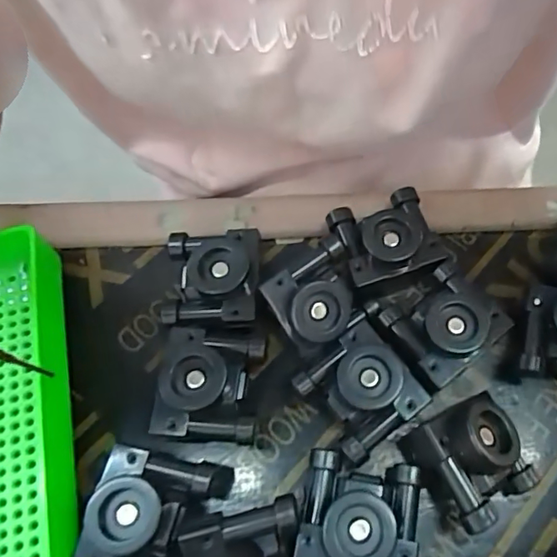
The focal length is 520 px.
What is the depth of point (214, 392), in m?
0.246
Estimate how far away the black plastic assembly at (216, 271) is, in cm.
28.8
